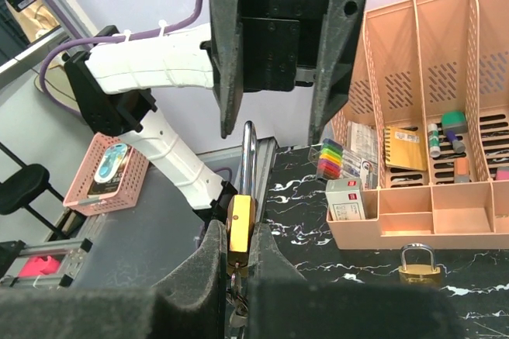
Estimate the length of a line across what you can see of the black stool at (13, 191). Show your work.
Real span: about 30.9 cm
Endpoints: (0, 213), (31, 164)
Span in the image = sqrt((31 - 0)^2 + (213 - 164)^2) = 58 px
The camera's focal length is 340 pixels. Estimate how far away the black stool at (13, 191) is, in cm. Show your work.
Depth = focal length * real span / span in the image = 340 * 30.9 / 58 = 181.1 cm
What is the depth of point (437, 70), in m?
0.636
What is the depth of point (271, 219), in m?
0.732
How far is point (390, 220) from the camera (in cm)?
55.5
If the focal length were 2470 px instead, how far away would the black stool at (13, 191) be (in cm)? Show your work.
Depth = focal length * real span / span in the image = 2470 * 30.9 / 58 = 1315.9 cm
